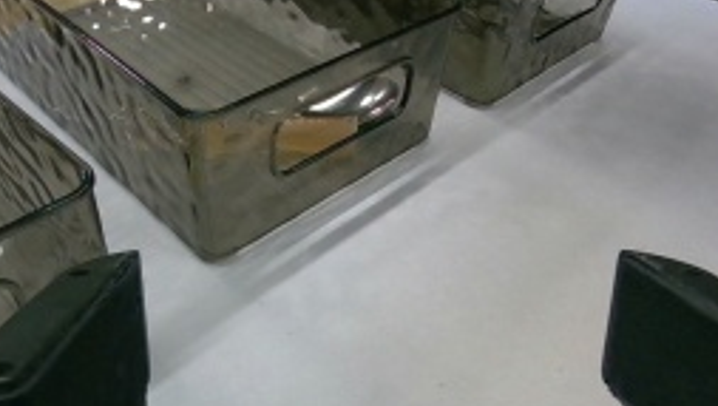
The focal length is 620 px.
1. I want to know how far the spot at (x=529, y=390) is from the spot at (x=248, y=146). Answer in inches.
5.5 inches
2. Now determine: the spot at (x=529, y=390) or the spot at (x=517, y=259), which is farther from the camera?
the spot at (x=517, y=259)
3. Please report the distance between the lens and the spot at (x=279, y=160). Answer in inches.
10.0 inches
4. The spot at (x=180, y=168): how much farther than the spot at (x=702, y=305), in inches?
6.2 inches
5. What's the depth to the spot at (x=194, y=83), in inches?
14.2 inches
